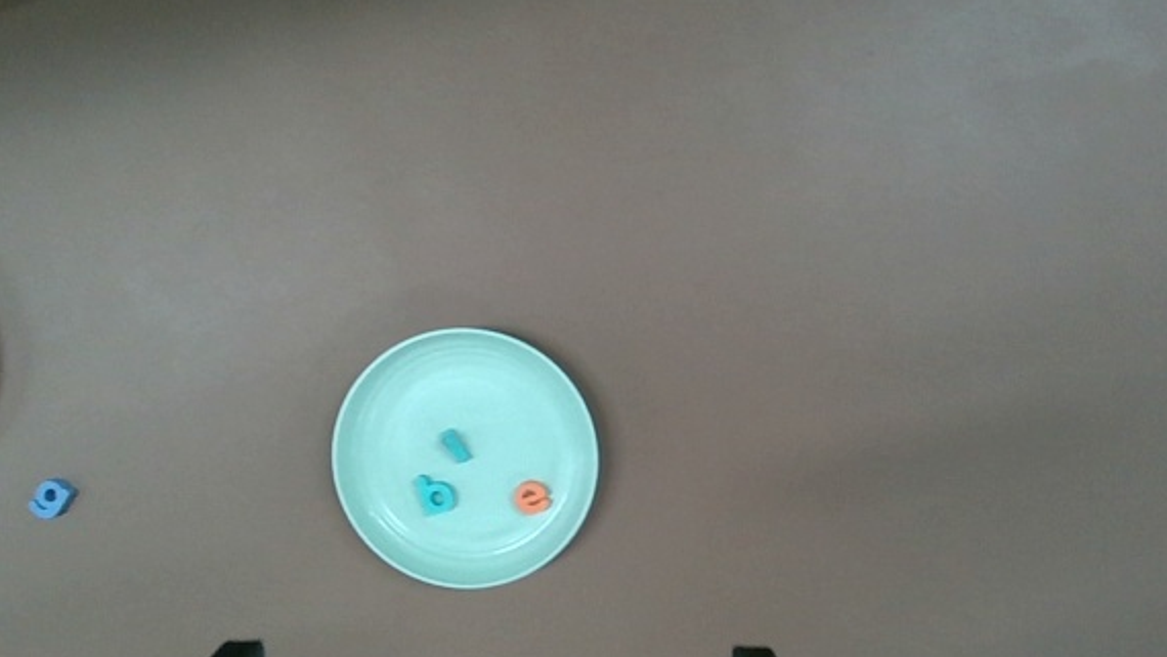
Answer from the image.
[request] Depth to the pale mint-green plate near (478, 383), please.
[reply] The camera is separated from the pale mint-green plate near (478, 383) by 600 mm.
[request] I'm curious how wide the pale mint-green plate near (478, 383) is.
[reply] In reality, the pale mint-green plate near (478, 383) is 199 mm wide.
